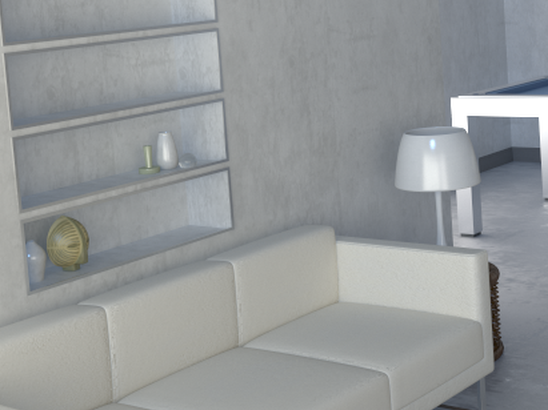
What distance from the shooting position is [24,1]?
12.5ft

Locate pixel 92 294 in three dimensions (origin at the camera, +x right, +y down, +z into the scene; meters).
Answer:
(-0.57, 0.28, 3.85)

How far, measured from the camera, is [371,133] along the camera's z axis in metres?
4.97

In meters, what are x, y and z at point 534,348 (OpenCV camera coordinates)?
(1.07, 0.59, 4.88)

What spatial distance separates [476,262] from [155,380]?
1.16 meters

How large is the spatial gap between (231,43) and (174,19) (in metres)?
0.24

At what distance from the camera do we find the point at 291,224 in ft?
15.1

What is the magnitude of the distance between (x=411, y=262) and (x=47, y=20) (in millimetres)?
1518

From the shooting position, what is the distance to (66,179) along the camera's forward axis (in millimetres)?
4002

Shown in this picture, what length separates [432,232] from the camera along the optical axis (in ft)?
17.7

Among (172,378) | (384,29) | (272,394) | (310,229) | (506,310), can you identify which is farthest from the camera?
(506,310)

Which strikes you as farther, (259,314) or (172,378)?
(259,314)

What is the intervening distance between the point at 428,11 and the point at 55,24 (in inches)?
77.6

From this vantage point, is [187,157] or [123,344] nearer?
[123,344]

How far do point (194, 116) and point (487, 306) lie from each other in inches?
49.5

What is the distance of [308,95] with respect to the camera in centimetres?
463

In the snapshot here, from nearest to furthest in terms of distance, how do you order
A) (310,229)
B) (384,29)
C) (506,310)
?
1. (310,229)
2. (384,29)
3. (506,310)

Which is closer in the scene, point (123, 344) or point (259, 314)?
point (123, 344)

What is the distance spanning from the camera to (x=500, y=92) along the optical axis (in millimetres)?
6887

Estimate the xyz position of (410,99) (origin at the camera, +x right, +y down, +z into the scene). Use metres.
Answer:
(0.60, -0.47, 5.18)

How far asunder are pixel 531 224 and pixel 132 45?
3.61 m

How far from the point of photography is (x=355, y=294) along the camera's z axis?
4430 mm

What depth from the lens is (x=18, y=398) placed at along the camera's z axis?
3.34 m
